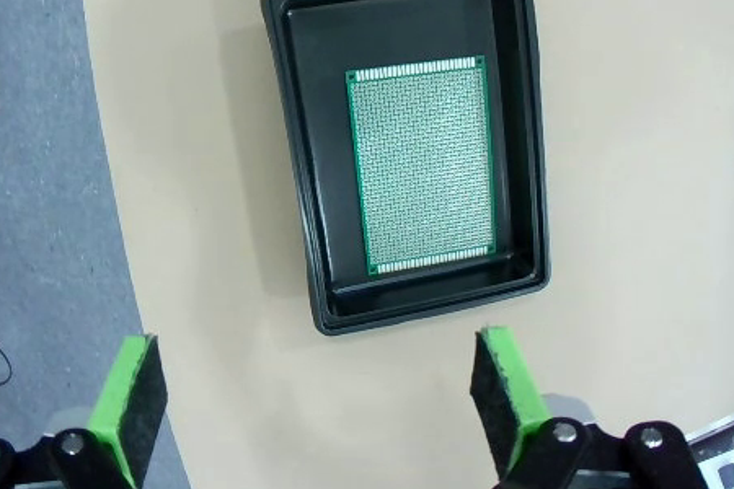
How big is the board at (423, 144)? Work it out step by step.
Actual size ~ 11.7 cm
Edges: (414, 64), (437, 263)
Size in pixels = sqrt((437 - 414)**2 + (263 - 64)**2) = 200 px
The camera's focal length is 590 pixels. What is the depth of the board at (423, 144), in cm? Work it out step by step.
Depth = focal length * actual size / size in pixels = 590 * 11.7 / 200 = 34.5 cm
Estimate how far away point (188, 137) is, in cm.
31.3
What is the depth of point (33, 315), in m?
1.24
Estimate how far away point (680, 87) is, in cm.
33.4
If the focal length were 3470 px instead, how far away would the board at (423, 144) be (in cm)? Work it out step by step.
Depth = focal length * actual size / size in pixels = 3470 * 11.7 / 200 = 203.0 cm
